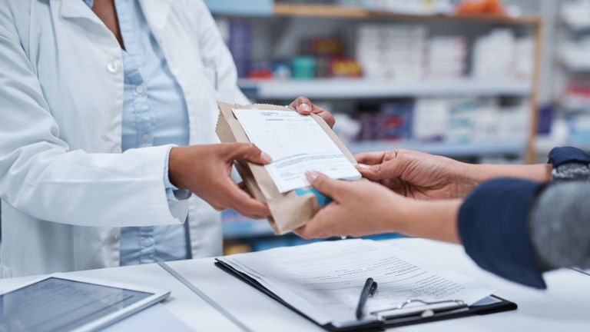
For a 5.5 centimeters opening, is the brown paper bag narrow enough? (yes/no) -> no
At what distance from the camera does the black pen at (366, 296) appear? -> 97.5 centimeters
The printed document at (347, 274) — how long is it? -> 33.1 centimeters
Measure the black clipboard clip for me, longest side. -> 10.5 centimeters
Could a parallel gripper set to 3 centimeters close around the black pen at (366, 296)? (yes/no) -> yes
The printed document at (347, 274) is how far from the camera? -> 108.6 centimeters
